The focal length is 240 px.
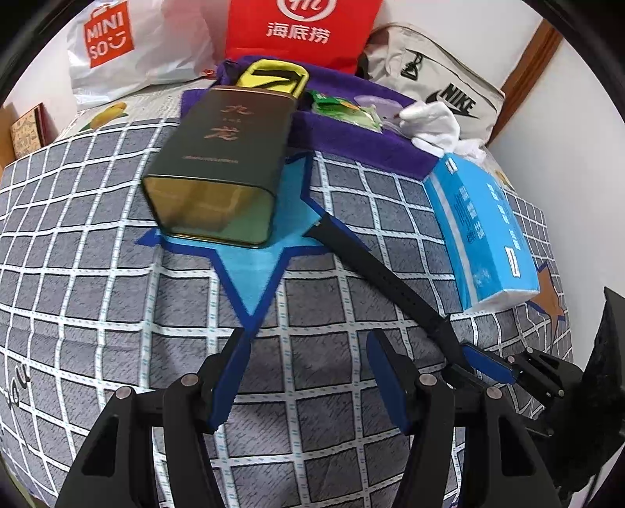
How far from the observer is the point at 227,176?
4.20 inches

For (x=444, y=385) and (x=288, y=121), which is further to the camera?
(x=288, y=121)

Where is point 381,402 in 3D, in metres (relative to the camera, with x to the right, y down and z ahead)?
(0.048, 0.085, 0.135)

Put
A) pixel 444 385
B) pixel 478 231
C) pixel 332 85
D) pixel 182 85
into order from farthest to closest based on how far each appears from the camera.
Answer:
pixel 332 85 > pixel 182 85 > pixel 478 231 > pixel 444 385

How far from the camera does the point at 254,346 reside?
0.133 m

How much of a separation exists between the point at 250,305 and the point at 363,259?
0.088m

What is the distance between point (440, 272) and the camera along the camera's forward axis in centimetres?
19.5

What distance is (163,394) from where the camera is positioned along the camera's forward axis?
0.068m

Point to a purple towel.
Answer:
(353, 135)

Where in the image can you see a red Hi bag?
(300, 31)

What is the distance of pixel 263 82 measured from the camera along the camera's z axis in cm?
20.6

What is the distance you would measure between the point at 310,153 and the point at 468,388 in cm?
24.5

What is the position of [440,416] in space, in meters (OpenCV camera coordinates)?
(0.040, 0.044, 0.055)

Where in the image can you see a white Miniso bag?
[116,47]

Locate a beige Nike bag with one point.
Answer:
(441, 81)

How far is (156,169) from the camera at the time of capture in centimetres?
10.1

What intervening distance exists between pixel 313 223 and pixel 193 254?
0.299 feet

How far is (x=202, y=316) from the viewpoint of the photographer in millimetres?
133

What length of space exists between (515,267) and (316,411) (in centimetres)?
18.8

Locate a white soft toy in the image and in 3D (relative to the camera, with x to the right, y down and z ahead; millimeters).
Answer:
[431,123], at (159, -191, 236)

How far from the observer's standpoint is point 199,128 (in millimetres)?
118
